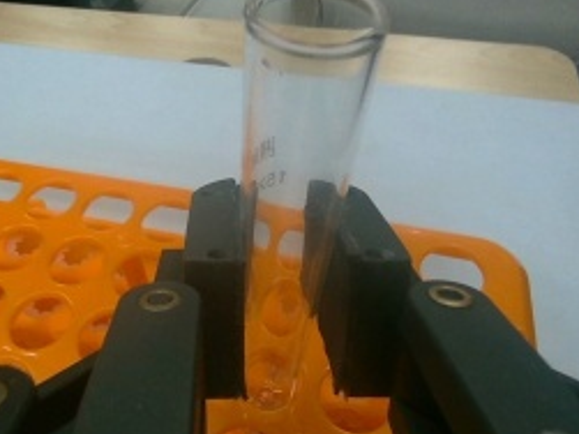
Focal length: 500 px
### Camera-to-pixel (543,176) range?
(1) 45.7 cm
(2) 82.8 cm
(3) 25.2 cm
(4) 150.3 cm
3

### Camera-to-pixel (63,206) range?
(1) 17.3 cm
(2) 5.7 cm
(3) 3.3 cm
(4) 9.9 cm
1

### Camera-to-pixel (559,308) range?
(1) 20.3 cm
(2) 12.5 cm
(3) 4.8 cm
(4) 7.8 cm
1

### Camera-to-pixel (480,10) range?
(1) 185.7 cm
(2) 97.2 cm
1

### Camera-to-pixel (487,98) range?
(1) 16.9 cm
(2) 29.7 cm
2

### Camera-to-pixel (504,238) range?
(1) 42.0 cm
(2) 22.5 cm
2

